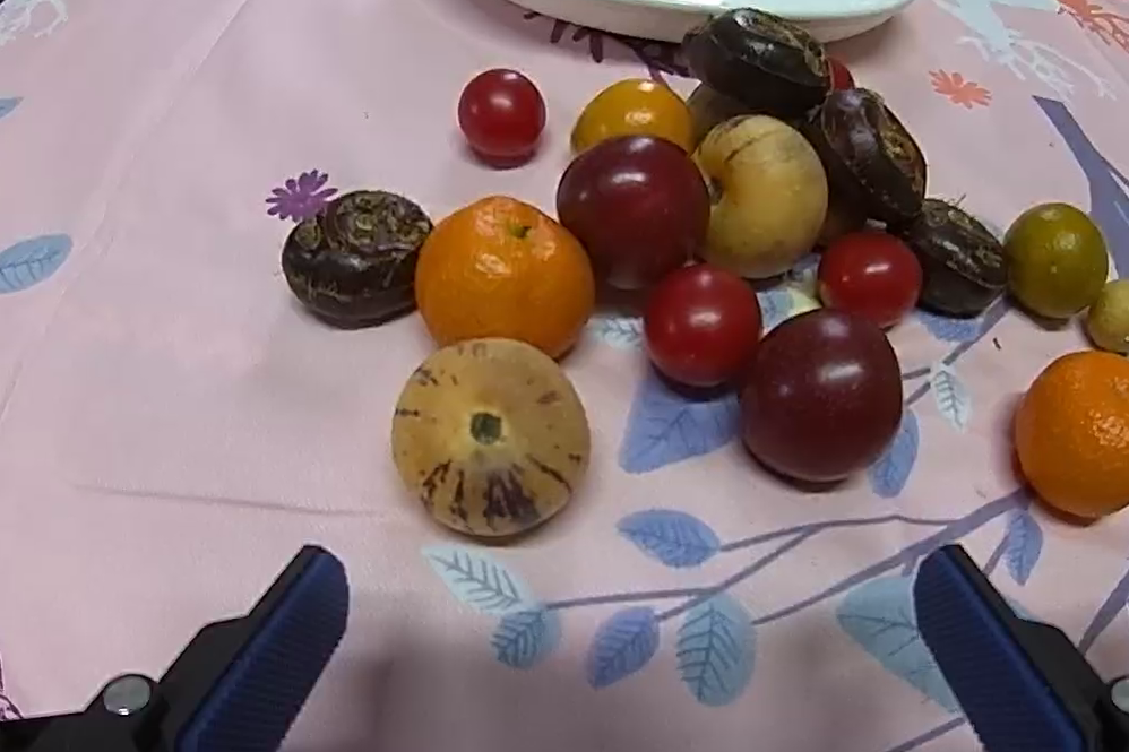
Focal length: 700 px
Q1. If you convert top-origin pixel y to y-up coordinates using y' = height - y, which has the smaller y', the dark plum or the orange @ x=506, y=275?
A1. the dark plum

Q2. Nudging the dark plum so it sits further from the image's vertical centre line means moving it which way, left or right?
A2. right

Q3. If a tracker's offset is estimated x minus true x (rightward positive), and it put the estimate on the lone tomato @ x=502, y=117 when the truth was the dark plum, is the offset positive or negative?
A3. negative

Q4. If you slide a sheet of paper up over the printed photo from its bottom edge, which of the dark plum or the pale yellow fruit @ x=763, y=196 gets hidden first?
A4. the dark plum

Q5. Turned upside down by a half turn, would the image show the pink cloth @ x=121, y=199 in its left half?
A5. no

